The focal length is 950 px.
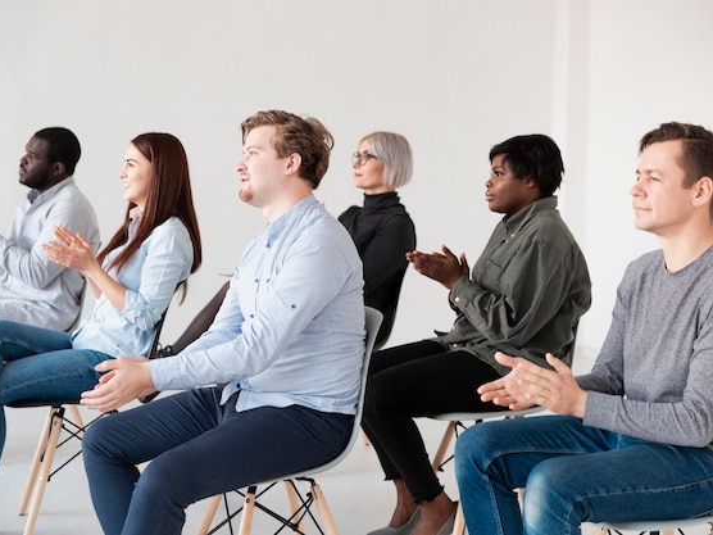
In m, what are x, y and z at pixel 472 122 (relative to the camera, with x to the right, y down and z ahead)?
(0.75, -0.94, 6.19)

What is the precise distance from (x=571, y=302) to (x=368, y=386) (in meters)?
0.61

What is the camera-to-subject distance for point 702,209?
1.86 metres

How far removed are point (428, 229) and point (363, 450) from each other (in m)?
2.59

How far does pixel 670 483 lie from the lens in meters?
1.72

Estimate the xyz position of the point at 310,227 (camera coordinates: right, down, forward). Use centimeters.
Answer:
(-10, -9, 208)

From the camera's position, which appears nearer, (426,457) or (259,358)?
(259,358)

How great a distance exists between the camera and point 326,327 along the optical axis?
207 centimetres

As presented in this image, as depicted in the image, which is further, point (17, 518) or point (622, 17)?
point (622, 17)

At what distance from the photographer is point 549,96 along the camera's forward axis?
250 inches

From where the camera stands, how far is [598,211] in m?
6.02

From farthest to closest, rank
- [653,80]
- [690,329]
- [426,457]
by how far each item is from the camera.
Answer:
[653,80] → [426,457] → [690,329]

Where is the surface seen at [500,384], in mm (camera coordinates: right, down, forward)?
(282, 228, 1865)

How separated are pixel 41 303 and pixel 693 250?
2.29 metres

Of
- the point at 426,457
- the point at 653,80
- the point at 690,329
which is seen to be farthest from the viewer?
the point at 653,80

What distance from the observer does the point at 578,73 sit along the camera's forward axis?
242 inches

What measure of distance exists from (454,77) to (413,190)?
774mm

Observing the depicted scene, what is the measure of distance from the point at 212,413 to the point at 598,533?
0.89 meters

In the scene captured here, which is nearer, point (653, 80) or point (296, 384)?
point (296, 384)

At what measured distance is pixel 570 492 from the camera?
1.70m

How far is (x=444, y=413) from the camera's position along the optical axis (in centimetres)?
252

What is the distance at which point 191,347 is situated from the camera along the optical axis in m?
2.19

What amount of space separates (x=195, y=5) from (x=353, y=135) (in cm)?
121
